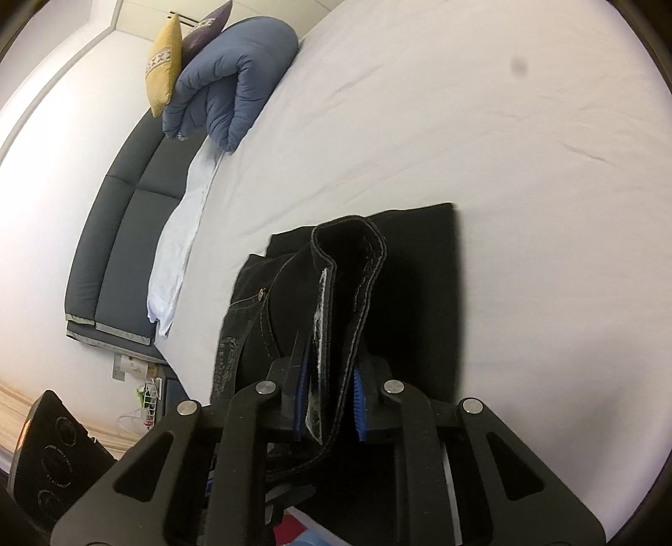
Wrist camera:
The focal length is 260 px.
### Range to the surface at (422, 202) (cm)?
Around 20.4 cm.

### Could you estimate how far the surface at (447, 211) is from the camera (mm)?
Somewhere near 180 mm.

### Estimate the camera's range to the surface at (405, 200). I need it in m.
It's 0.219 m away.

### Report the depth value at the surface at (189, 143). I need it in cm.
I'd say 171.1 cm.

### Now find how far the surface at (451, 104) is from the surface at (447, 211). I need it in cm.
Somewhere around 12.7 cm.

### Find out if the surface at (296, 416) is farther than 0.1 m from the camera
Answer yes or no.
no

